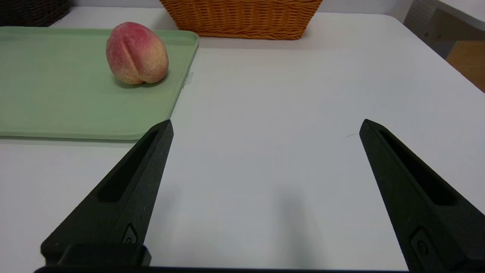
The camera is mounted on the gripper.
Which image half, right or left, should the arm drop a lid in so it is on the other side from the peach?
Right
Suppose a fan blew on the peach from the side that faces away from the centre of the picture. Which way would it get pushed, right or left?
Right
